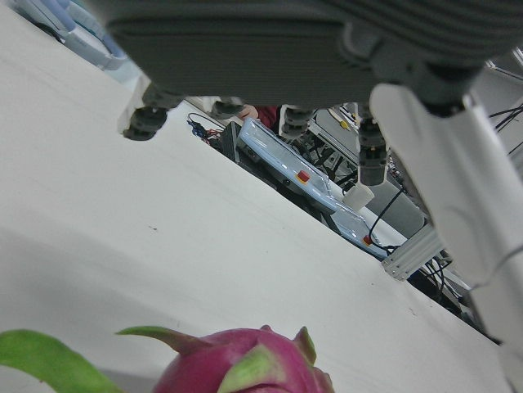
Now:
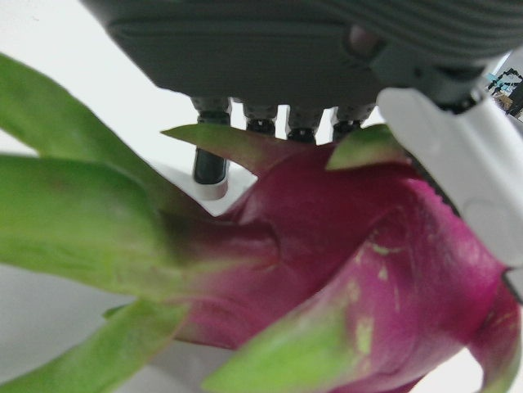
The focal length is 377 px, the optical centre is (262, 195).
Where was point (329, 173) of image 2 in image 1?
[219, 383]
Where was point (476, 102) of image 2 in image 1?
on the gripper
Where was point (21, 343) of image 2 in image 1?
out of view
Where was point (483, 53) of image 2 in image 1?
on the gripper
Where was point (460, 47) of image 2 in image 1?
on the gripper
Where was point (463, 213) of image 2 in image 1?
on the gripper
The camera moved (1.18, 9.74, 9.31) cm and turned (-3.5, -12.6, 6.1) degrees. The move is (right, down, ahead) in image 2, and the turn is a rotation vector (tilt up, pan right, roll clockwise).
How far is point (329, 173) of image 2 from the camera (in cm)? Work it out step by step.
Match in image 1: (219, 383)
Lens distortion: small
With the camera's turn undone = (219, 383) rotated by (3.5, 12.6, -6.1) degrees = (321, 355)
Disparity in y = 355 - 173 = 182 px
Pixels from centre = 355 - 195 = 160 px
Depth = (focal length * move down - pixels from centre * move ahead) / disparity = (377 * 9.74 - 160 * 9.31) / 182 = (3671.98 - 1489.6) / 182 = 2182.38 / 182 = 12.0 cm
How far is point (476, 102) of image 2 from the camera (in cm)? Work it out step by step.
Match in image 1: it moves with the camera, so can't triangulate
Depth by eye ≈ 7.4 cm
